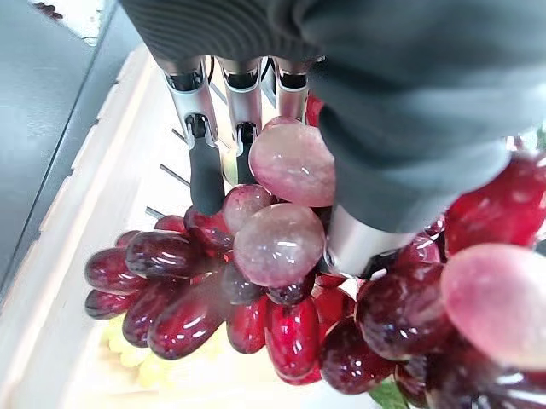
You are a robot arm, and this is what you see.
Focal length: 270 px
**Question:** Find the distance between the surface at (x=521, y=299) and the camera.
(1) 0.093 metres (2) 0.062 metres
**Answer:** 2

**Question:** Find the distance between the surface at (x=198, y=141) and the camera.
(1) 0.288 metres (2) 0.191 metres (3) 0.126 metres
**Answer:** 3

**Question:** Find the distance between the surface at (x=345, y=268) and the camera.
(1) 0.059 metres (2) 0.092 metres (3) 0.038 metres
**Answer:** 2

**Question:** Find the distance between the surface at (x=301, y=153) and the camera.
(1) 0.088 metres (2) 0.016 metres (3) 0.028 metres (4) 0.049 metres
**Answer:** 1

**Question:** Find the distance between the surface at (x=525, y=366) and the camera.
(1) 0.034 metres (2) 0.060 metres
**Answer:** 2

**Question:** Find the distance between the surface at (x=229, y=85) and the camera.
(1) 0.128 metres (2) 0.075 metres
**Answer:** 1

